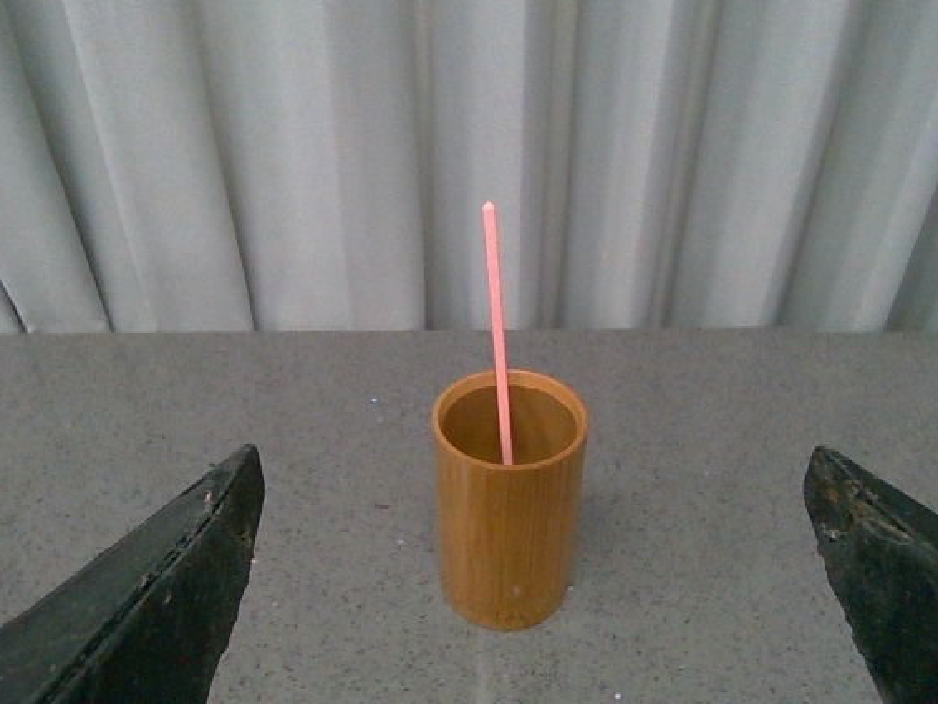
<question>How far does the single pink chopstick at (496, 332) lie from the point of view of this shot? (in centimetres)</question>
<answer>about 37.7 cm</answer>
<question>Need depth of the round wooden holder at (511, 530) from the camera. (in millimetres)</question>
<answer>about 341 mm</answer>
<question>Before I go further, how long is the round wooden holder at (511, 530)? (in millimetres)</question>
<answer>about 150 mm</answer>
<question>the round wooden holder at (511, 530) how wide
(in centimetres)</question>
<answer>about 7.4 cm</answer>
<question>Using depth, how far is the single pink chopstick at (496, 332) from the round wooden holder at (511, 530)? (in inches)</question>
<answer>about 4.3 in</answer>
